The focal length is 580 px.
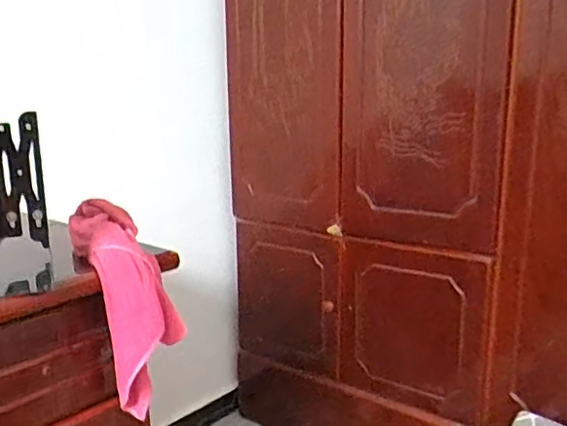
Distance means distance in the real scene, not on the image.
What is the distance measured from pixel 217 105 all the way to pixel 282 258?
0.468 m

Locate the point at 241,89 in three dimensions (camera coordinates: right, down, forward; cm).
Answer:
(-11.7, -33.7, 159.0)

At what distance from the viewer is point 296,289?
1.604 meters

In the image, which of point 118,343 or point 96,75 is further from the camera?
point 96,75

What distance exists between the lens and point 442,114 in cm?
129.2

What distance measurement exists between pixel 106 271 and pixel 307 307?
96.8 centimetres

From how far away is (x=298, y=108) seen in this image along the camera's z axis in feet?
4.871

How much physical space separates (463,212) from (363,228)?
0.837 feet

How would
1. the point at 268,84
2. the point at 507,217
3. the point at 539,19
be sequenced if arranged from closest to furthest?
the point at 539,19 < the point at 507,217 < the point at 268,84

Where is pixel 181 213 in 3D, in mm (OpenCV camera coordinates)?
(-311, 3, 1748)

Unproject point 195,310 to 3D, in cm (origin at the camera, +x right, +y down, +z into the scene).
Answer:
(-28.1, 31.0, 181.5)

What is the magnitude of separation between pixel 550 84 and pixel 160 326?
877mm

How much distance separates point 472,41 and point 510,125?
188mm

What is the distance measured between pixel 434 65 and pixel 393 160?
0.736 feet

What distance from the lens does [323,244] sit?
149.5cm

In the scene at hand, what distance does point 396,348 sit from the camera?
1.467 meters

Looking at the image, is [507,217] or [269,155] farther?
[269,155]

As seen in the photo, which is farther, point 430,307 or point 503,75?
point 430,307

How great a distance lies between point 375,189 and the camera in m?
1.421

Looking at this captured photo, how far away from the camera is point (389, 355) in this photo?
1486mm

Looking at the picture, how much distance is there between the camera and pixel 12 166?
73.1 cm

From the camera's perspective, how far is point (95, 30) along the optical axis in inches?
61.28

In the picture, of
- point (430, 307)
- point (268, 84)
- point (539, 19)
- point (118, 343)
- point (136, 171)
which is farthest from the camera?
point (136, 171)
